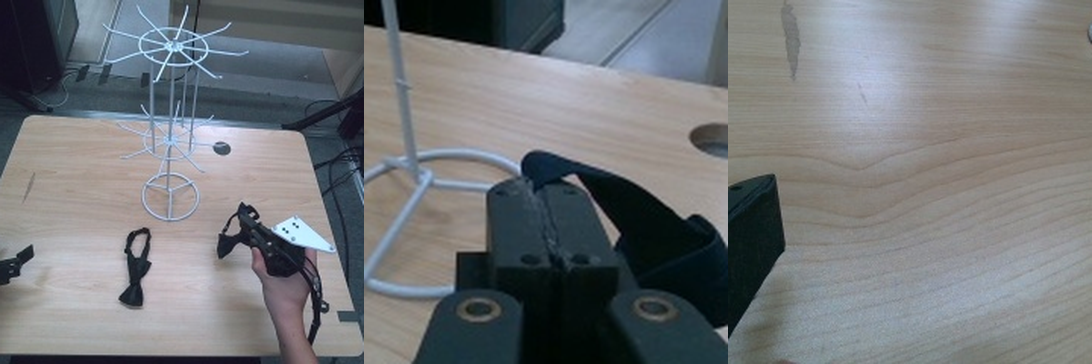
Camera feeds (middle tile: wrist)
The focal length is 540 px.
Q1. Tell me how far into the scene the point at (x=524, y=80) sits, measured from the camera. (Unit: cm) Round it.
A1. It's 48cm away.

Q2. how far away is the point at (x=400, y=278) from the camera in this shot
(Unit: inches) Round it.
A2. It's 11in away.

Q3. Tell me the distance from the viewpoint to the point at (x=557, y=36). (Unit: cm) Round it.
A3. Somewhere near 213cm.

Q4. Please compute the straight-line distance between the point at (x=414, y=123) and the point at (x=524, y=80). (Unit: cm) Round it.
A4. The distance is about 11cm.

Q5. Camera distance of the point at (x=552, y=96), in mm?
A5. I'd say 457mm.

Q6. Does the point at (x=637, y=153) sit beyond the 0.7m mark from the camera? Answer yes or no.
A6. no

